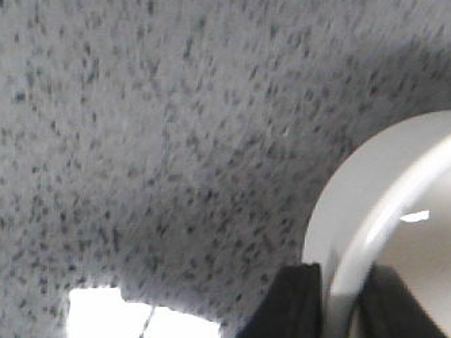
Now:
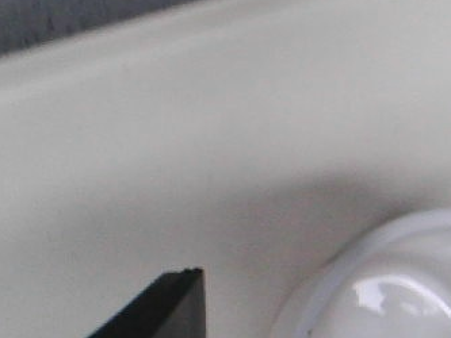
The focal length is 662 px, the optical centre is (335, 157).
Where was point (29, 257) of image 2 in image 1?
out of view
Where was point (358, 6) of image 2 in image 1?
out of view
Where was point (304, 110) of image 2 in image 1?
out of view
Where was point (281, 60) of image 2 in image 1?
out of view
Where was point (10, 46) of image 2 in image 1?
out of view
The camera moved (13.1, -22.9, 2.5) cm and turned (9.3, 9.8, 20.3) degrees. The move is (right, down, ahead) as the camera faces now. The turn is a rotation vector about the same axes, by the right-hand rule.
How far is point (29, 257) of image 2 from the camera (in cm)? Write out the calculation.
In image 1: out of view, so can't triangulate
Depth ~ 23.3 cm
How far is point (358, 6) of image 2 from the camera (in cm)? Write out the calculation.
In image 1: out of view, so can't triangulate
Depth ~ 27.9 cm
